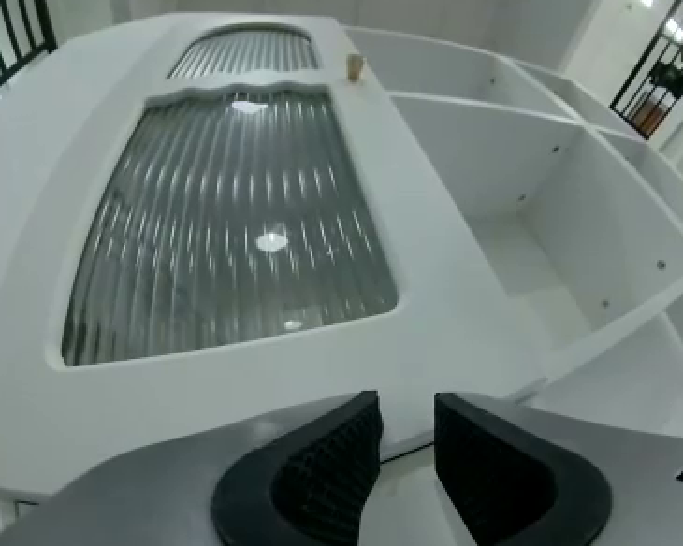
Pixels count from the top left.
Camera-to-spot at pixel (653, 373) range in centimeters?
approximately 33.6 centimetres

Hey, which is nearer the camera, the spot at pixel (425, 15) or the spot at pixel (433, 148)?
the spot at pixel (433, 148)

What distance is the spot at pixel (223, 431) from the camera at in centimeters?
approximately 8.4 centimetres

